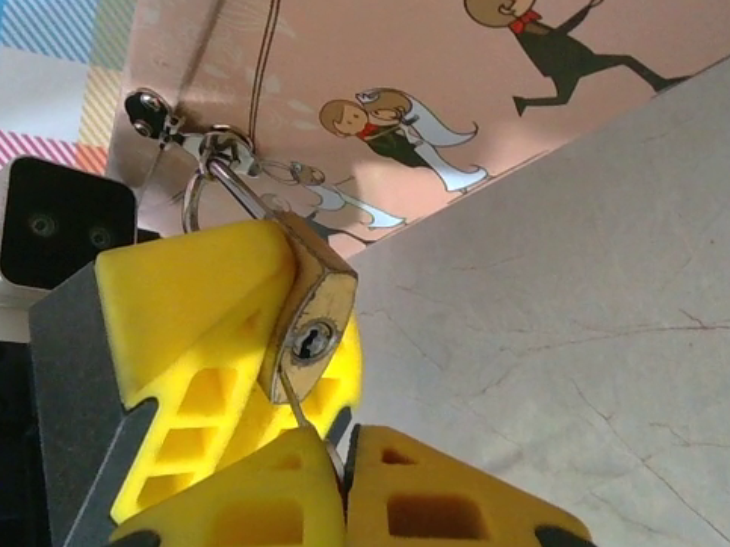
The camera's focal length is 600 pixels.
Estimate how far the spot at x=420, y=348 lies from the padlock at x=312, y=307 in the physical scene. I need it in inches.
6.4in
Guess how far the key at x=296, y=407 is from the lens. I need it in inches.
4.7in
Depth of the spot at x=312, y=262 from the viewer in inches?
4.2in
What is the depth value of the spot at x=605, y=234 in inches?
7.0in
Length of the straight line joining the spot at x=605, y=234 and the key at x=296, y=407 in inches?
4.3in
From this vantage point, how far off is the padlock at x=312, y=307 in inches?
4.2in
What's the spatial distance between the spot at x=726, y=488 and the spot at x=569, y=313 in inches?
2.4in
